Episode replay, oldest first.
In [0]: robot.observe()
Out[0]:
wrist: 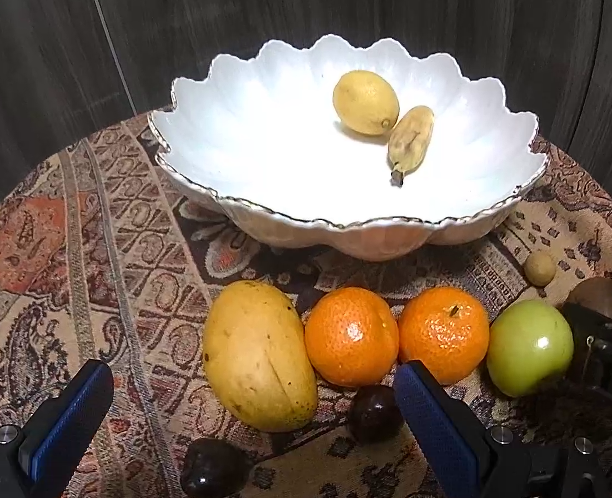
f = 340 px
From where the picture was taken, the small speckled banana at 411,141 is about 24.2 cm away.
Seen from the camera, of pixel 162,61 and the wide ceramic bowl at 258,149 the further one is pixel 162,61.
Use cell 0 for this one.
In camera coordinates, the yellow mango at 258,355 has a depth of 13.8 cm.
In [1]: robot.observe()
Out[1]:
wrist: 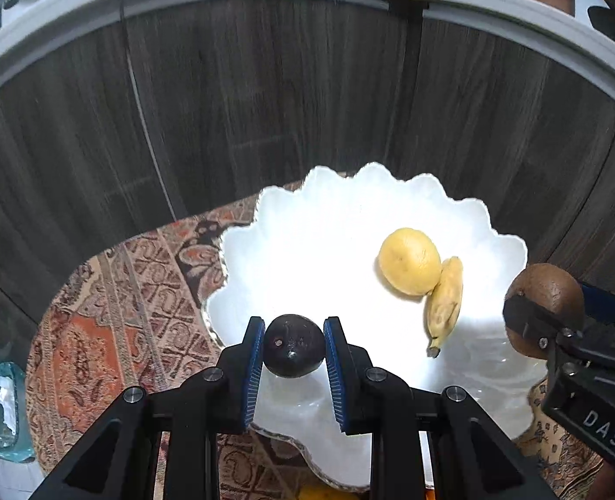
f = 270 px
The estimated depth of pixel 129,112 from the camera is 24.8 cm.
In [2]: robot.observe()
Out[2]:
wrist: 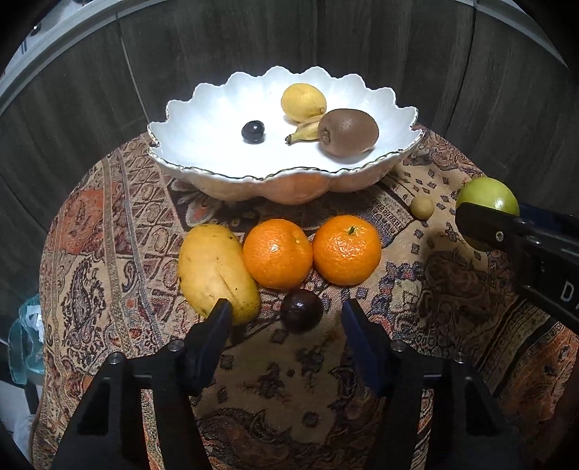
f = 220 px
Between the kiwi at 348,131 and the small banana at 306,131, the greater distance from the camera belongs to the small banana.
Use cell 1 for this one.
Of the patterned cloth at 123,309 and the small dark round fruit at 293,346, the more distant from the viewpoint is the patterned cloth.
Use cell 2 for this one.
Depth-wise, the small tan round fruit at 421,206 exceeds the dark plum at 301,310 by 4.5 cm.
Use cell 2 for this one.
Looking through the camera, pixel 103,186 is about 23.4 cm away.
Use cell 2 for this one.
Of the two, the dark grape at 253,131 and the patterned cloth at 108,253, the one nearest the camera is the patterned cloth.
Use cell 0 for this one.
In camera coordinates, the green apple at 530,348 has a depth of 12.5 cm.
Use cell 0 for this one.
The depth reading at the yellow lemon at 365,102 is 25.7 cm.
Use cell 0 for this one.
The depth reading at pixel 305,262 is 20.9 cm.
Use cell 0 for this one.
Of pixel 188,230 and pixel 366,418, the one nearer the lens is pixel 366,418.
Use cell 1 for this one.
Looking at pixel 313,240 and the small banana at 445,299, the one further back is pixel 313,240.
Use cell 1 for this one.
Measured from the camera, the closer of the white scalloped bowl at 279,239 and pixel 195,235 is the white scalloped bowl at 279,239.
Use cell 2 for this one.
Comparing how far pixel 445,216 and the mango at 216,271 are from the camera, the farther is pixel 445,216.
